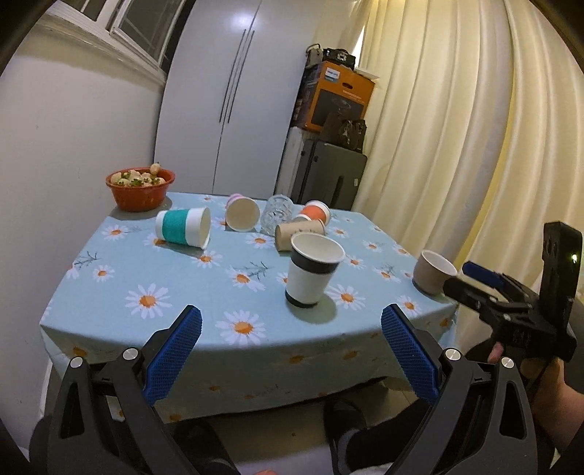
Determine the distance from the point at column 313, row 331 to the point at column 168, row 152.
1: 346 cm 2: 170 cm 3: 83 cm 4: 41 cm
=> 2: 170 cm
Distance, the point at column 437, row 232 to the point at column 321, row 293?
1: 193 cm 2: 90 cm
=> 2: 90 cm
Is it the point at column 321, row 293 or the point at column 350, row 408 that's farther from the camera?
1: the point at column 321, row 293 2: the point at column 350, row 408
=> 2: the point at column 350, row 408
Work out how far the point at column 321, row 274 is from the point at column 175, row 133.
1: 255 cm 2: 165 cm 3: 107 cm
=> 2: 165 cm
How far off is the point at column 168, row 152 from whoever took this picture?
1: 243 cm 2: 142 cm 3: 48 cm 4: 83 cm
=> 2: 142 cm
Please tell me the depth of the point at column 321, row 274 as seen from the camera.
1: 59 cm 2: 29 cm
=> 2: 29 cm
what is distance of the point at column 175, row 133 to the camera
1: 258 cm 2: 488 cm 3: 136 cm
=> 3: 136 cm
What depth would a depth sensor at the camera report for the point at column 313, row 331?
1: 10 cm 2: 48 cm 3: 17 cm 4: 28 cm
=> 4: 28 cm
